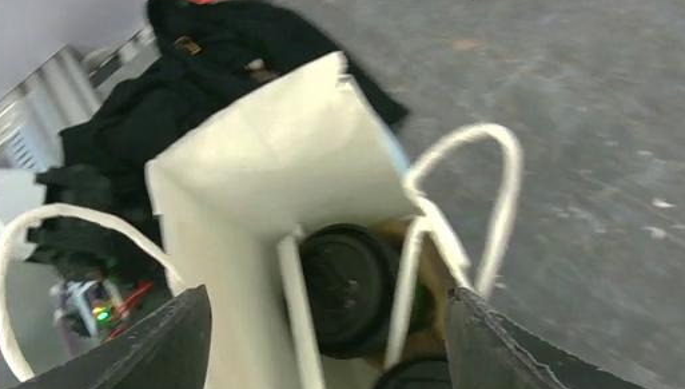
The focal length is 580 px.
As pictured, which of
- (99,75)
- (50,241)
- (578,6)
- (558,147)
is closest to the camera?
(50,241)

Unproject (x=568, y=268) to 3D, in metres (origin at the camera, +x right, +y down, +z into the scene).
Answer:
(0.184, 0.060, 0.469)

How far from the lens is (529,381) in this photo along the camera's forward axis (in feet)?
0.278

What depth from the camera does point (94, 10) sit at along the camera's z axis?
0.715 meters

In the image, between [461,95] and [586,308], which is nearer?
[586,308]

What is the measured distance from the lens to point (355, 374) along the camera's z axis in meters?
0.397

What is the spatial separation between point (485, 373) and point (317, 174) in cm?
23.9

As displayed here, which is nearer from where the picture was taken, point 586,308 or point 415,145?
point 586,308

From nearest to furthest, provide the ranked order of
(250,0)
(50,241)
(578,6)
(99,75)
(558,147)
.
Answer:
(50,241) < (558,147) < (578,6) < (250,0) < (99,75)

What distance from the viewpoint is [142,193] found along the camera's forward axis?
21.38 inches

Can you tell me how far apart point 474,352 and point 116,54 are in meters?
0.712

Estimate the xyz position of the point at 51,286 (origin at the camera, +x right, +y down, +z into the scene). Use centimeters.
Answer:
(-31.1, 9.9, 60.4)

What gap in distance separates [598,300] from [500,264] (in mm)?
81

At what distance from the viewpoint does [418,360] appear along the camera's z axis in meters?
0.342

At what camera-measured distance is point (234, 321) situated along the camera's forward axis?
0.987 ft

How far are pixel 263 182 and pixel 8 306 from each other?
0.443 meters

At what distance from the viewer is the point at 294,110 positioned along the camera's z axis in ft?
0.972

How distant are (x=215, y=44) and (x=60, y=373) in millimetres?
536

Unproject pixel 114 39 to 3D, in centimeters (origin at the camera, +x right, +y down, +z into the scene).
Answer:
(-29.3, -19.8, 74.8)

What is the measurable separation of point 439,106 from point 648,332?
26.3 centimetres

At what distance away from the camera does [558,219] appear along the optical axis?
0.485 metres

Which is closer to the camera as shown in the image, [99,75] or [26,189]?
[26,189]

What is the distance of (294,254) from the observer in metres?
0.379
